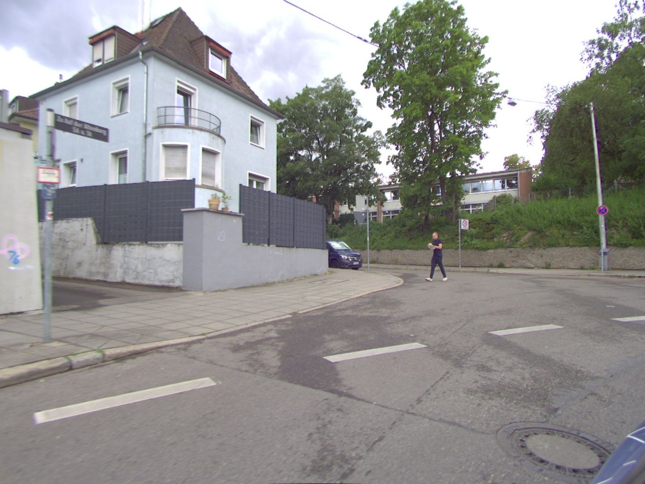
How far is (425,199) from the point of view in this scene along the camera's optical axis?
2983 centimetres

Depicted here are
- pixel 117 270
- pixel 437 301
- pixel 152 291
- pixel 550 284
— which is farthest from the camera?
pixel 550 284

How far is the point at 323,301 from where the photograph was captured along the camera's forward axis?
9.88 meters

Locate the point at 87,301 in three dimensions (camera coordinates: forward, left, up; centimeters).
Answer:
(882, 521, -127)

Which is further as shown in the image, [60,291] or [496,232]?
[496,232]

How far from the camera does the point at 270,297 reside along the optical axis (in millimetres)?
10202

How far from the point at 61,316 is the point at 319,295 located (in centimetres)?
593

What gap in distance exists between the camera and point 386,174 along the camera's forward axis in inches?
1557

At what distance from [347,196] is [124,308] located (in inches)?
1306

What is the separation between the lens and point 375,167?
42232 mm

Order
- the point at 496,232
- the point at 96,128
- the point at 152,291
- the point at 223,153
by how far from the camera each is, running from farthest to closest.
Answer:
the point at 496,232
the point at 223,153
the point at 152,291
the point at 96,128

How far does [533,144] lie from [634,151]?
8.24 meters

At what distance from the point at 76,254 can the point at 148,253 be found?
2.70 metres

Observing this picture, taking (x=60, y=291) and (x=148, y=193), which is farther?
(x=148, y=193)

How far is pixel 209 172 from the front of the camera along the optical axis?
16294 mm

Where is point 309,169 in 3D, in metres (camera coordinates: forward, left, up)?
(38.39, 1.29, 6.74)

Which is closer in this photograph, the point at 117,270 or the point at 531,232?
the point at 117,270

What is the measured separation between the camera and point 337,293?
11.3 metres

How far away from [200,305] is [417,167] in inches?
1064

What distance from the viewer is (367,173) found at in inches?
1513

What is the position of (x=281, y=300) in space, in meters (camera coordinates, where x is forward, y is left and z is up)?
(9.76, 0.99, -1.37)

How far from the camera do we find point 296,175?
40.4m

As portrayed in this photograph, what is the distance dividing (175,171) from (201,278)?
6173 millimetres
